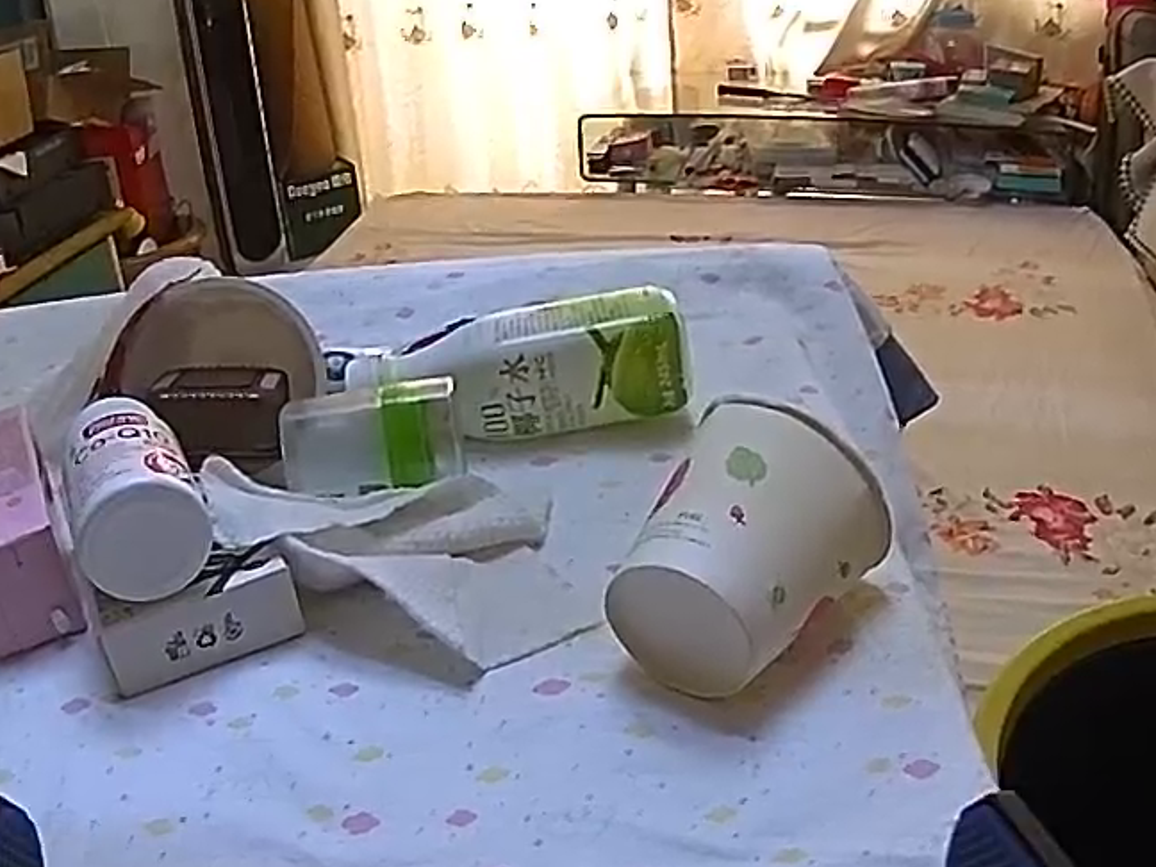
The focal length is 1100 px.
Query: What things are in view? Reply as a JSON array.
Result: ["paper cup", "green and white bottle", "clear container with green band", "white Co-Q10 bottle", "small white box", "pink box", "white tissue", "patterned cloth", "curtain"]
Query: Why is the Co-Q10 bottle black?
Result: It isn't black; it's white.
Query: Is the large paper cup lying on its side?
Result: Yes, it's on its side.
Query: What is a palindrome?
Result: A palindrome is a word or phrase that reads the same forwards and backwards.
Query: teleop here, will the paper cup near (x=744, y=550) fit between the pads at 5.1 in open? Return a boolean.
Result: True
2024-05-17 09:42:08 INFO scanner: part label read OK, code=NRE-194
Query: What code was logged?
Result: NRE-194
